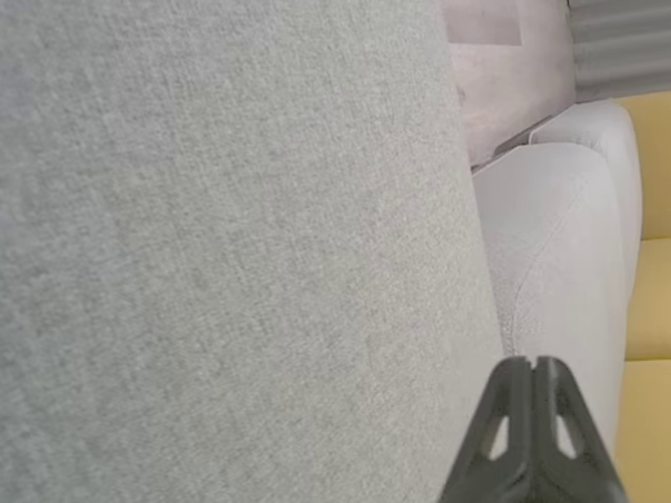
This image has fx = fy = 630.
Q: The spot at pixel x=517, y=269 farther than the spot at pixel x=329, y=383 by, in centimetres?
A: Roughly 46.3 cm.
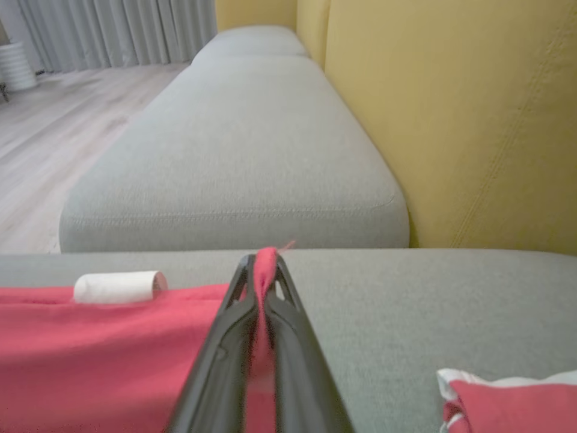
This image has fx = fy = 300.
Q: The spot at pixel x=568, y=52 farther than the spot at pixel x=493, y=411 by, in centimetres?
A: Roughly 14.3 cm.
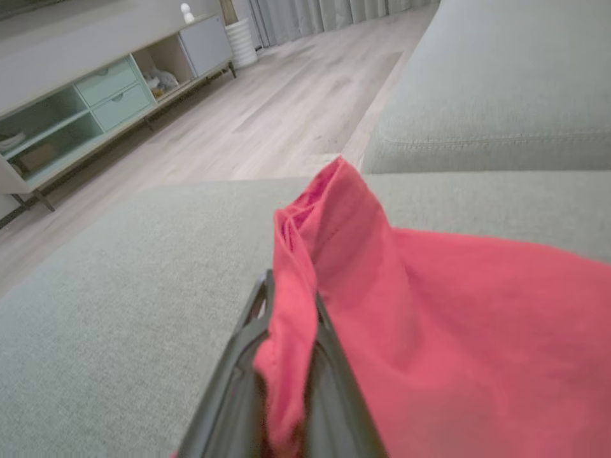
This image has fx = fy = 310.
Q: The spot at pixel x=552, y=176 farther than the spot at pixel x=412, y=359 by, in centimetres?
A: Roughly 12.5 cm.
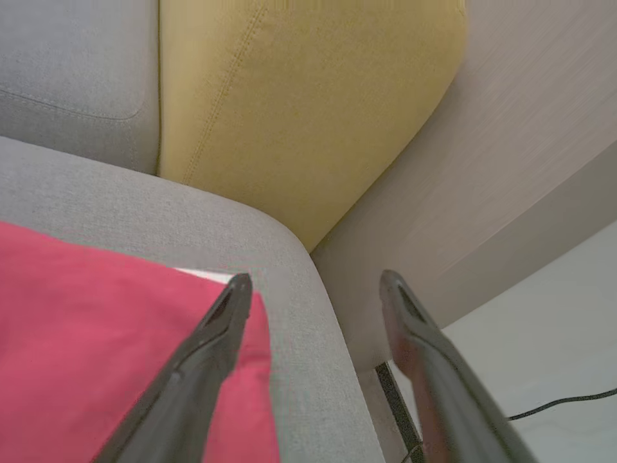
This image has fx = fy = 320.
Q: The spot at pixel x=585, y=44 farther than the spot at pixel x=423, y=389 by, in centimetres?
A: Roughly 27.7 cm.
